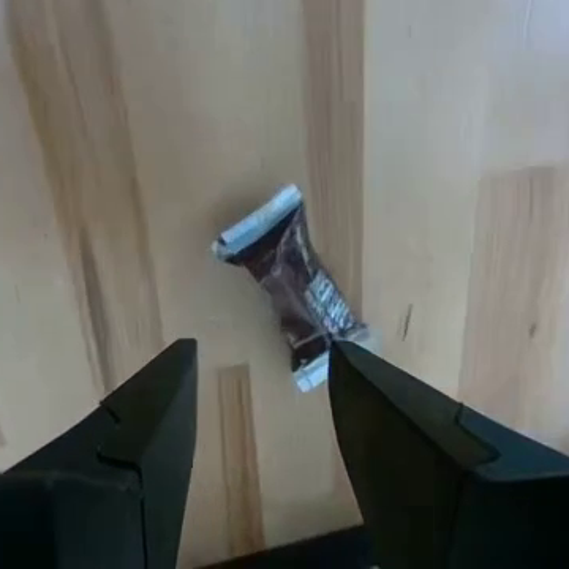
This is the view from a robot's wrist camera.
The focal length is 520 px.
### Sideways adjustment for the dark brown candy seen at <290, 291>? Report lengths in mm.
9 millimetres right.

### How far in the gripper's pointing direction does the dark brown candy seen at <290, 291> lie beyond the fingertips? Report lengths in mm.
54 millimetres.

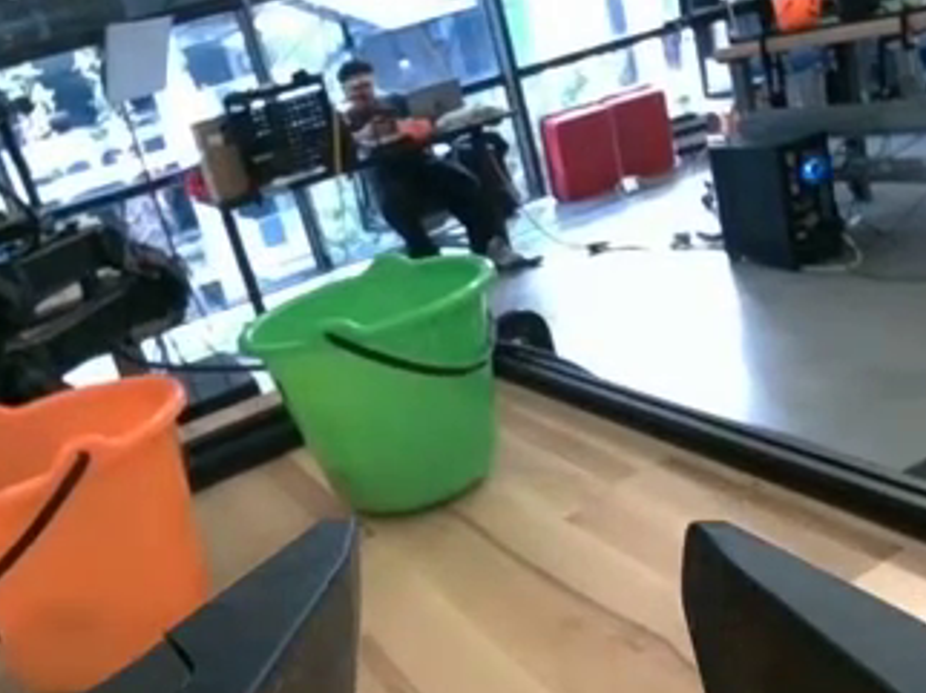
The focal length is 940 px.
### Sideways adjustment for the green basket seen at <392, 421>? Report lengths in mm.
52 millimetres left.

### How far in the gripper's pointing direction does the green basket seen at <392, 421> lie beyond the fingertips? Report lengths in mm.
422 millimetres.

